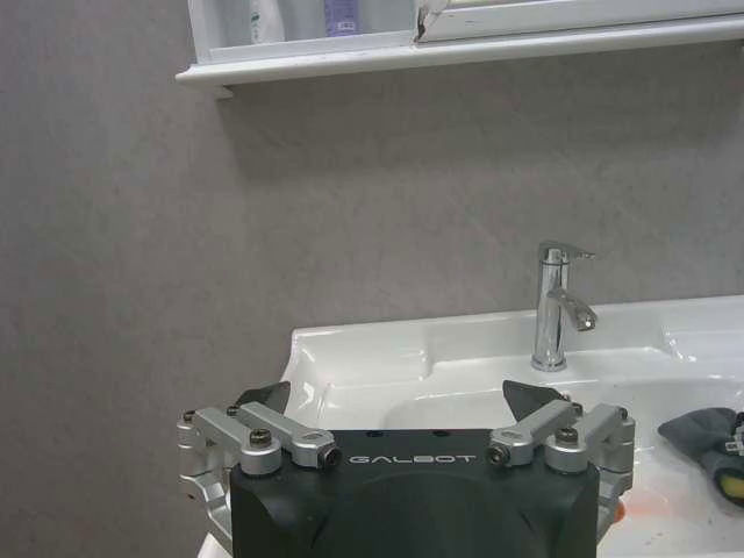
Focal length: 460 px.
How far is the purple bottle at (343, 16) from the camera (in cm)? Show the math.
Real size ≈ 4.1 cm
Endpoints: (326, 18), (358, 16)
Apparent size = √((358 − 326)² + (18 − 16)²) = 32 px
Depth = focal length × real size ÷ apparent size = 460 × 4.1 ÷ 32 = 58.9 cm
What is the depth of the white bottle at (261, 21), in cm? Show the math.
Real size ≈ 4.0 cm
Endpoints: (250, 22), (281, 20)
Apparent size = √((281 − 250)² + (22 − 20)²) = 31 px
Depth = focal length × real size ÷ apparent size = 460 × 4.0 ÷ 31 = 59.4 cm
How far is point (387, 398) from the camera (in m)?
0.646
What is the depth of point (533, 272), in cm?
72.5
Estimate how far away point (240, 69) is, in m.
0.541
